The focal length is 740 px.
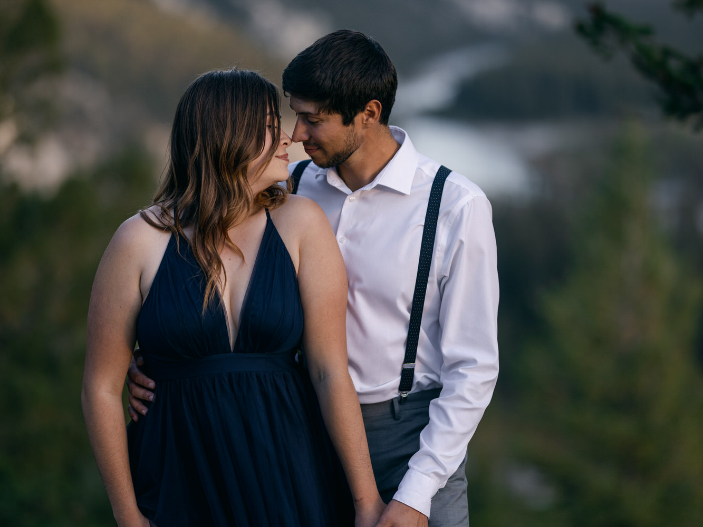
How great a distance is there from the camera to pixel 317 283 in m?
2.12

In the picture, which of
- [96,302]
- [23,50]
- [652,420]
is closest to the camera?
[96,302]

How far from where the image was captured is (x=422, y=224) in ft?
8.03

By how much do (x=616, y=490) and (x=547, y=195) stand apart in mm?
35336

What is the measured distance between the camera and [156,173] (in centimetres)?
3542

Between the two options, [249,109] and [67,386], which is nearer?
[249,109]

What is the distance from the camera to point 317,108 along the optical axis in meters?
2.50

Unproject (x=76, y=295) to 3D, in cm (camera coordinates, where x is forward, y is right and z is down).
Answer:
(2473, -920, 107)

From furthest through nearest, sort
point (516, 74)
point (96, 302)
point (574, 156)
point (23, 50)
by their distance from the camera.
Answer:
point (574, 156) > point (516, 74) > point (23, 50) > point (96, 302)

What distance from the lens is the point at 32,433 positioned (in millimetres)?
19994

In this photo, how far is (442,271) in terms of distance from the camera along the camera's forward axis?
2422mm

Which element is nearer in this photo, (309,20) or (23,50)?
(23,50)

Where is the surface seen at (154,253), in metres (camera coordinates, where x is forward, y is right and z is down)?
(2.05, -0.55, -0.03)

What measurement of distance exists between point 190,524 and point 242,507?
0.53ft

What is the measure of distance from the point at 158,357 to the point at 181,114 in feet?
2.29

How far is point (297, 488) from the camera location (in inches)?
83.6

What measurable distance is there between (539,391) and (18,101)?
83.6 feet

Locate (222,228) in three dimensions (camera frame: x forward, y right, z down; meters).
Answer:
(2.10, -0.37, -0.10)

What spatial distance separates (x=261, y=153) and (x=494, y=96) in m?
54.6

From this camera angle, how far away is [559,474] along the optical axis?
3146cm

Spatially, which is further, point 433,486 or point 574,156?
point 574,156

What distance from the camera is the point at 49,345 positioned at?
22.9 m

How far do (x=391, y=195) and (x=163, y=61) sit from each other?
46.0 metres
